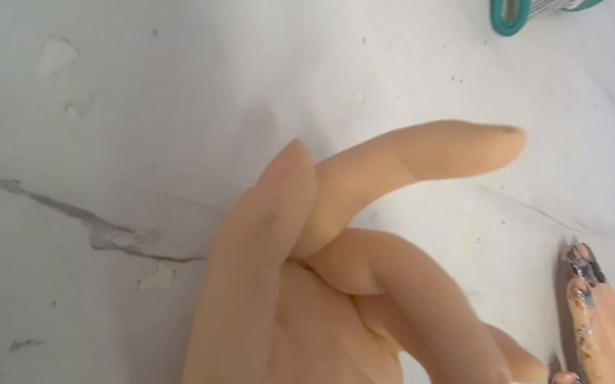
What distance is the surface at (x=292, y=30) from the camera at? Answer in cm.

Approximately 15.0cm

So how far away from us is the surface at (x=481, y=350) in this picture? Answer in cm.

Approximately 10.0cm

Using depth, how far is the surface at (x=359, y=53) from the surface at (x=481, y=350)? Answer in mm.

Approximately 108mm

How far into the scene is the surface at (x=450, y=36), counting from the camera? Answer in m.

Approximately 0.217m

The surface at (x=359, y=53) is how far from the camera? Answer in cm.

Approximately 17.3cm

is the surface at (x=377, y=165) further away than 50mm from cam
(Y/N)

Y

